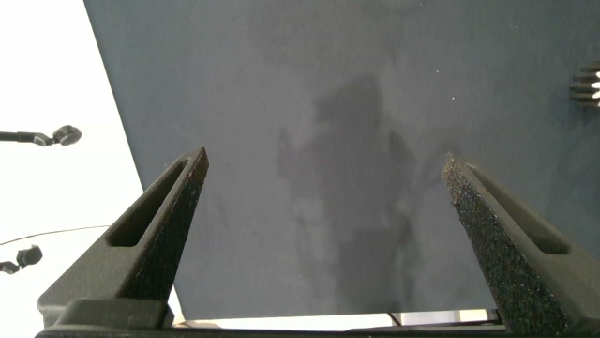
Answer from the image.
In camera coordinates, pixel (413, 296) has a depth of 33 centimetres.
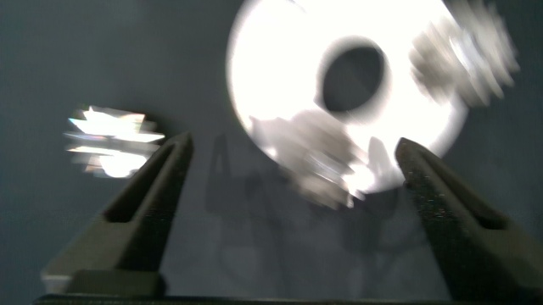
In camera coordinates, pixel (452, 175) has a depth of 9 centimetres.
